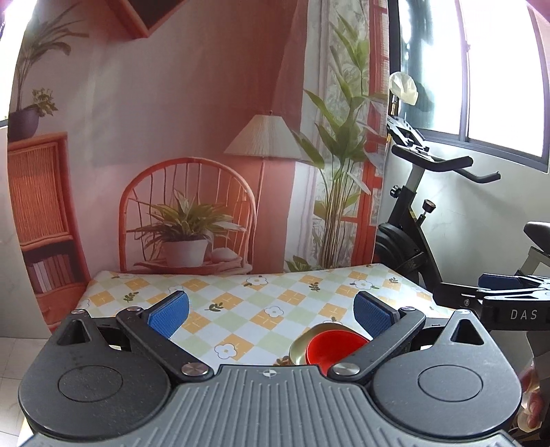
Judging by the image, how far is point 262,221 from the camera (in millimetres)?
813

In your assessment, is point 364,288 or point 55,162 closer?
point 55,162

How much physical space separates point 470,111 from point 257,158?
1176 millimetres

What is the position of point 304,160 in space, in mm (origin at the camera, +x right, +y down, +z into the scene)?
(108, -224, 784)

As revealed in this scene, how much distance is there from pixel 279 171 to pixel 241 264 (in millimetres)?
325

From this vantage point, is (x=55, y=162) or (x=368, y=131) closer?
(x=55, y=162)

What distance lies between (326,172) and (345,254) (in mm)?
336

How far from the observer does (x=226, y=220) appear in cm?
76.9

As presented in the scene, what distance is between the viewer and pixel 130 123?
53.5 cm

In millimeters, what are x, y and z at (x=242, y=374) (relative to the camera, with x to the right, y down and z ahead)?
(-7, 36, 58)

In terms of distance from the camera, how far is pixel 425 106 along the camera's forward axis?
1.201 m

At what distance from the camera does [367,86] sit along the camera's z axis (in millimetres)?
774

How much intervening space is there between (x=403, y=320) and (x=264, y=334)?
1.496ft

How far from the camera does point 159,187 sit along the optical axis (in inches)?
25.16

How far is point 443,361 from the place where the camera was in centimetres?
5.4

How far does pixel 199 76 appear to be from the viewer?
56.1 cm

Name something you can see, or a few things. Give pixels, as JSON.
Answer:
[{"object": "brass-coloured metal plate", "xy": [303, 347]}]

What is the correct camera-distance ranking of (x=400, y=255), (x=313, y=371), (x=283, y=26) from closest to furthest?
1. (x=313, y=371)
2. (x=283, y=26)
3. (x=400, y=255)
